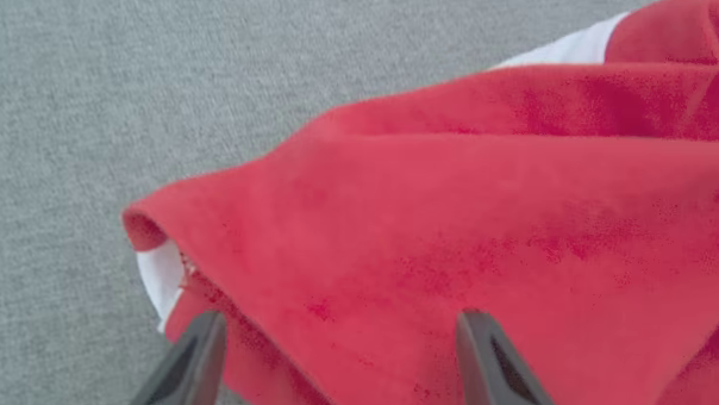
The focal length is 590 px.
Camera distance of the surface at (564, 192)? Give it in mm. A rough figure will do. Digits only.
115

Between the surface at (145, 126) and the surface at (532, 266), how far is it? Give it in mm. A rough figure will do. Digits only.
112

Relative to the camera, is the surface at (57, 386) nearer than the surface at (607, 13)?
Yes.

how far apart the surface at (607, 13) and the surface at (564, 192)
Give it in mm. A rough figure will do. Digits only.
153

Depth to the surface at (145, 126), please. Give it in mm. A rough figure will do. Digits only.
166

